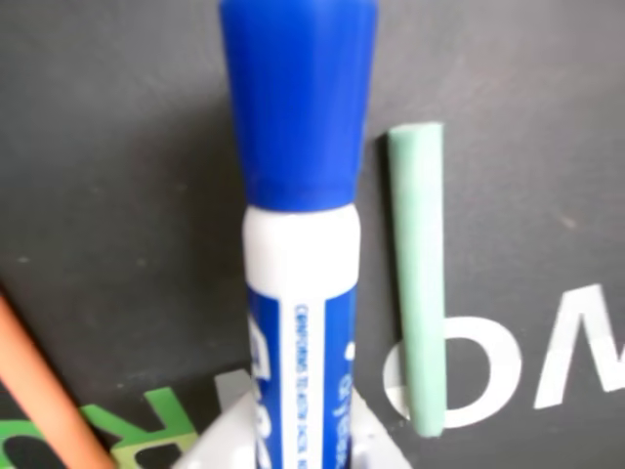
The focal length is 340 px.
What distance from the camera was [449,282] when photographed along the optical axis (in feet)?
0.27

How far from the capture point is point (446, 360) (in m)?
0.09

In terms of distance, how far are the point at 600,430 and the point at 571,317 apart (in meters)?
0.05

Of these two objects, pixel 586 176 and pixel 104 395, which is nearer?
pixel 586 176

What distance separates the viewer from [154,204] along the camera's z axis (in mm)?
74

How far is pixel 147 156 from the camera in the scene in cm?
7.0

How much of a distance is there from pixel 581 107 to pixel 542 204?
0.067 ft

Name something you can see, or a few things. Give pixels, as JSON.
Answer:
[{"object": "marker", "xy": [297, 195]}]

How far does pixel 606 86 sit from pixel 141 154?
94 millimetres

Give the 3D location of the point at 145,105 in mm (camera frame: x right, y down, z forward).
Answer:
(-32, -26, 66)

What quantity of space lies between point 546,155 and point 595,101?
0.043 feet

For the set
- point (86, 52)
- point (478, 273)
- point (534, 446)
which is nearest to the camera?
point (86, 52)

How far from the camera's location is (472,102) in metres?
0.07

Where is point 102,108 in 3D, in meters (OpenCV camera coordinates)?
(-0.041, -0.025, 0.066)

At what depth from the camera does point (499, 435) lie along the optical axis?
0.10 m

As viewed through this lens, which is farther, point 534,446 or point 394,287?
point 534,446

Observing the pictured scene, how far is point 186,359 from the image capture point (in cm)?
9.2

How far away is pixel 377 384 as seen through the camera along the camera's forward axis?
3.79 inches
